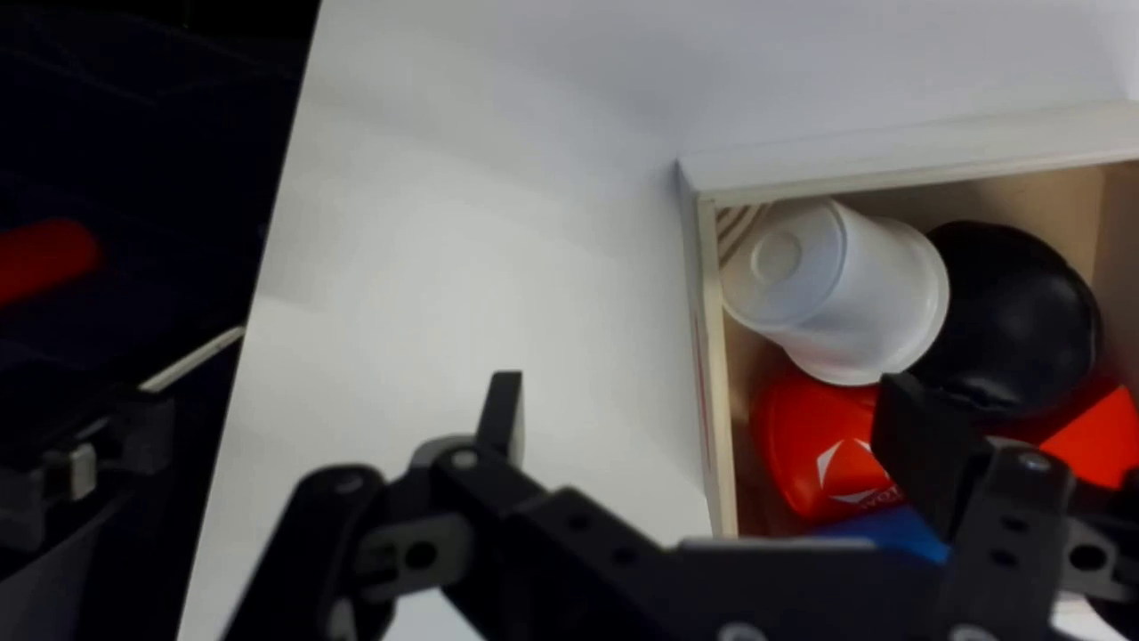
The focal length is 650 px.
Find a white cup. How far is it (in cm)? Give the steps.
Position in the image: (832, 274)
Edges: (755, 220), (926, 350)
Size in the image = √((926 − 755)² + (350 − 220)²) = 215 px
True size ≈ 5.9 cm
Depth = focal length × true size / size in the image = 650 × 5.9 / 215 = 17.8 cm
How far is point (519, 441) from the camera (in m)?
0.14
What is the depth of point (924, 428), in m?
0.14
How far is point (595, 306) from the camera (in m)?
0.22
